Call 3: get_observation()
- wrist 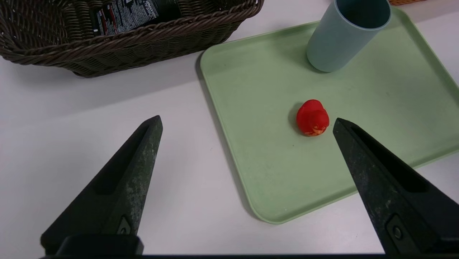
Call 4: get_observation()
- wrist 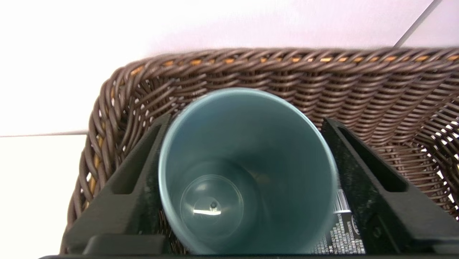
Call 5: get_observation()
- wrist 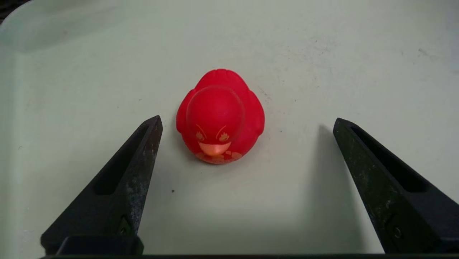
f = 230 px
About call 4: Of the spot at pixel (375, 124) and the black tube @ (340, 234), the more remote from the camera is the spot at pixel (375, 124).
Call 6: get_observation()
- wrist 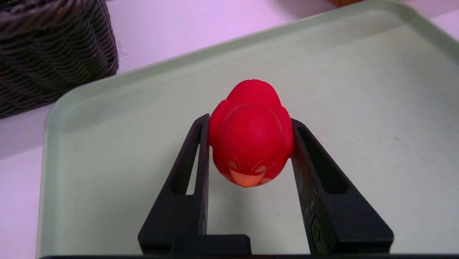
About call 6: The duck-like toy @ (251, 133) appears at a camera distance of ten centimetres.
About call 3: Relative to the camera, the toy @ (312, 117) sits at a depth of thirty centimetres.
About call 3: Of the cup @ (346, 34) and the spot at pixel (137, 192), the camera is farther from the cup @ (346, 34).
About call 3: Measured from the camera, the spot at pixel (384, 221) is eight centimetres away.
